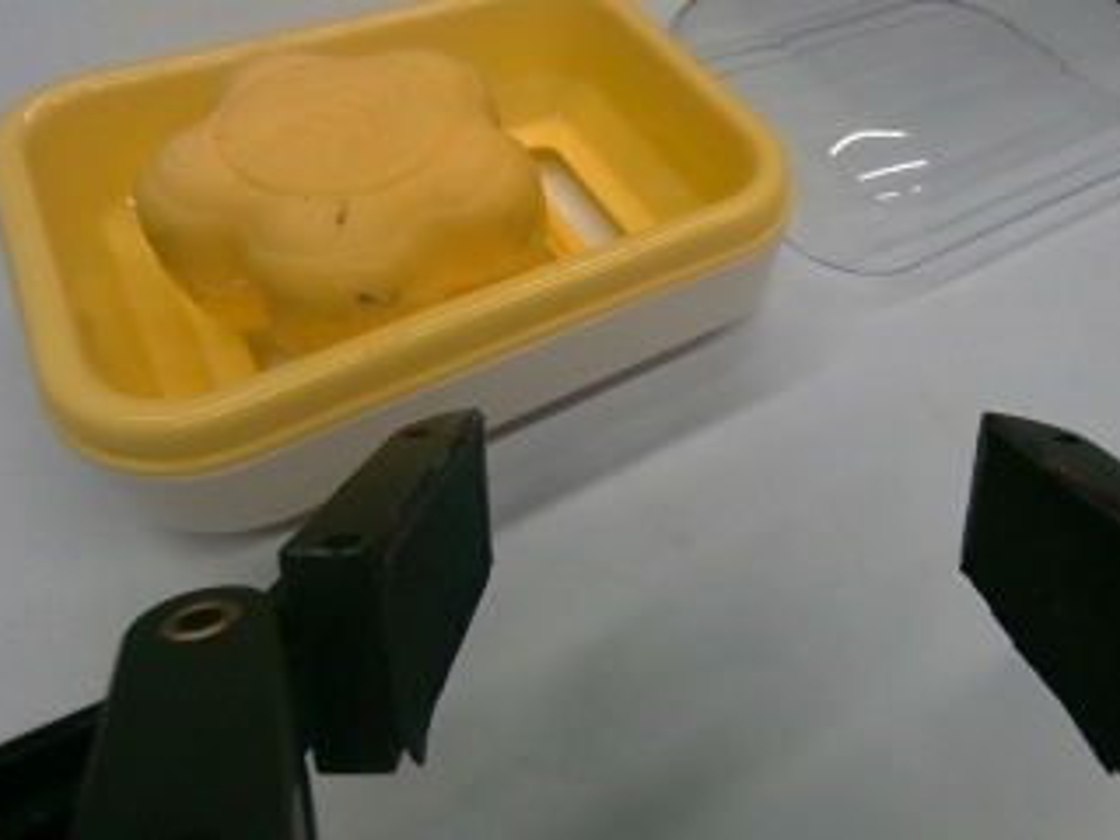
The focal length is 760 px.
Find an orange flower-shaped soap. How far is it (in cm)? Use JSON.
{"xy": [341, 187], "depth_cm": 11.6}
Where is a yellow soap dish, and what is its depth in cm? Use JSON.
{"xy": [684, 264], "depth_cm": 13.2}
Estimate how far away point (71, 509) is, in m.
0.13
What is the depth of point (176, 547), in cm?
13.0
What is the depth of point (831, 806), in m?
0.12
